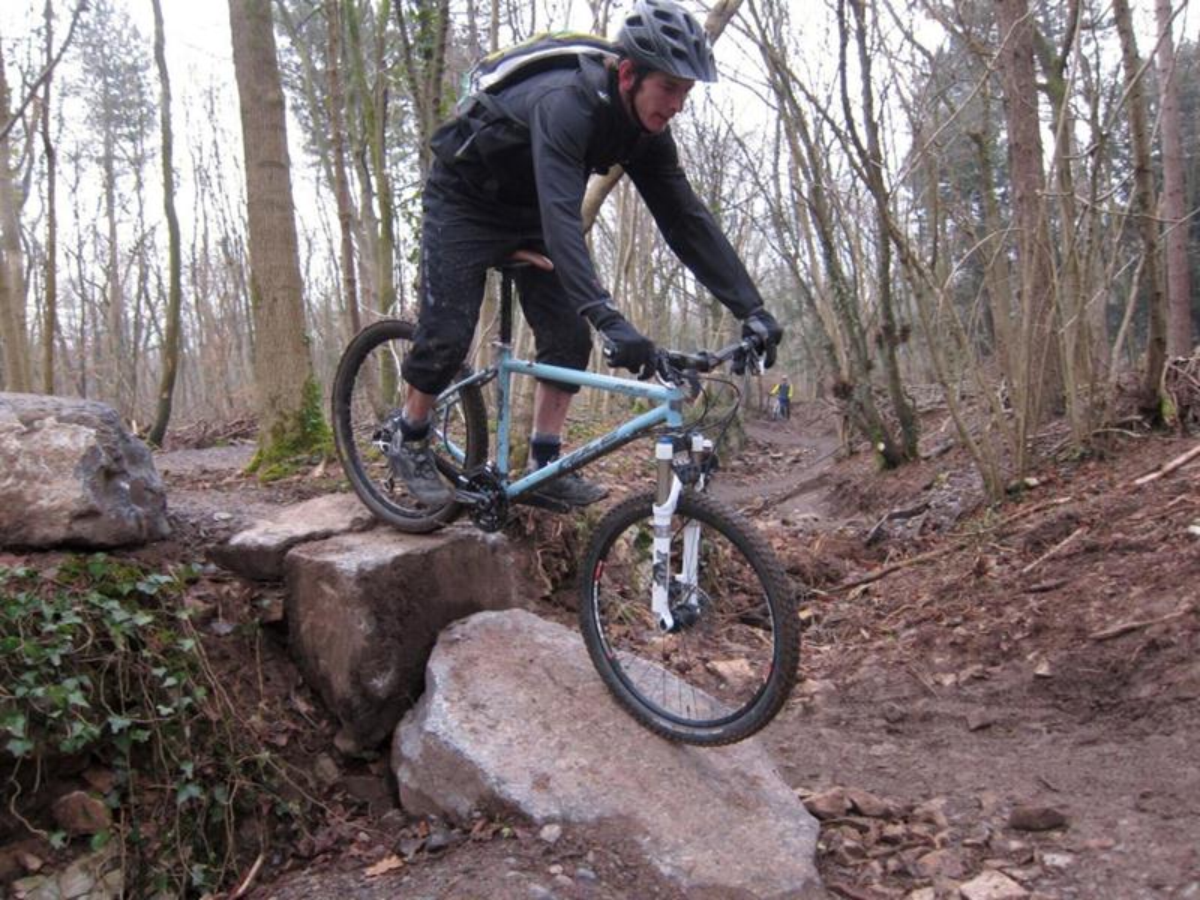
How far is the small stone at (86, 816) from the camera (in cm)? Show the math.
Opposite edges: (53, 814), (111, 814)
Actual size: about 18.6 cm
Size in the image = 111 - 53 = 58 px
Focal length: about 890 px
Depth = focal length * actual size / size in the image = 890 * 18.6 / 58 = 285.4 cm
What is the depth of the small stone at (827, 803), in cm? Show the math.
Opposite edges: (806, 808), (848, 798)
Actual size: about 14.7 cm
Size in the image = sqrt((848 - 806)^2 + (808 - 798)^2) = 43 px
Depth = focal length * actual size / size in the image = 890 * 14.7 / 43 = 304.3 cm
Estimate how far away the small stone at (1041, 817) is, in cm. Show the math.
Opposite edges: (1008, 819), (1067, 818)
Actual size: about 18.4 cm
Size in the image = sqrt((1067 - 1008)^2 + (819 - 818)^2) = 59 px
Depth = focal length * actual size / size in the image = 890 * 18.4 / 59 = 277.6 cm
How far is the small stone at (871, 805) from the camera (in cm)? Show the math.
Opposite edges: (845, 789), (897, 810)
Actual size: about 19.0 cm
Size in the image = sqrt((897 - 845)^2 + (810 - 789)^2) = 56 px
Depth = focal length * actual size / size in the image = 890 * 19.0 / 56 = 302.0 cm
